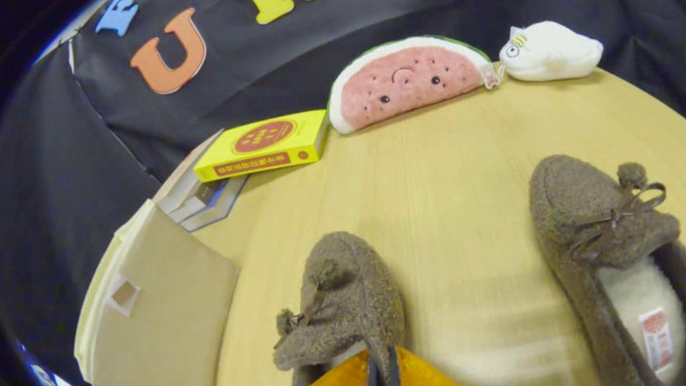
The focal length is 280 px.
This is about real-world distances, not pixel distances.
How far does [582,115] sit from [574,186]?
24.9 centimetres

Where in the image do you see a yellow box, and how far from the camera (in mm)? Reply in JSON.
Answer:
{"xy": [264, 144], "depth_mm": 526}

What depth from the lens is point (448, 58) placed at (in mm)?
377

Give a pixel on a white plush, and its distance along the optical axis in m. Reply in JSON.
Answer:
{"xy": [550, 52], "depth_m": 0.290}

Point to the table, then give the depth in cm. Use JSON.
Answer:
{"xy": [464, 198], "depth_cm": 26.4}

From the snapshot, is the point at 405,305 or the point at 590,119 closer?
the point at 405,305

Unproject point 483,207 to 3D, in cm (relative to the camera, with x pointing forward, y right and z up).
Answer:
(24.2, 13.5, -1.4)

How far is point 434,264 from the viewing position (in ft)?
0.732

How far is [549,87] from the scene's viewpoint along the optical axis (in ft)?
1.111

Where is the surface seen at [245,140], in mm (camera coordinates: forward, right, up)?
(564, -215, 133)

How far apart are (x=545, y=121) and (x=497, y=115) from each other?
76 mm

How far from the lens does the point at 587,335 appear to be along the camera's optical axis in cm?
10.6

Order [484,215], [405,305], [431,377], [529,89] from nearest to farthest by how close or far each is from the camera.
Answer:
[431,377] → [405,305] → [484,215] → [529,89]

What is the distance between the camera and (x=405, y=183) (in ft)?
1.075

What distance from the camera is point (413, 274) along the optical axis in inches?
8.94

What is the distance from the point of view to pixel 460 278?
20.0cm

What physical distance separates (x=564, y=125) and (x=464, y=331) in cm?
31.8

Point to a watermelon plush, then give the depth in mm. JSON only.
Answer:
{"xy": [410, 82], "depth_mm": 410}

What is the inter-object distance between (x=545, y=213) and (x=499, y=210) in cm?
9.0

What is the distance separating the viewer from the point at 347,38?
0.631 metres
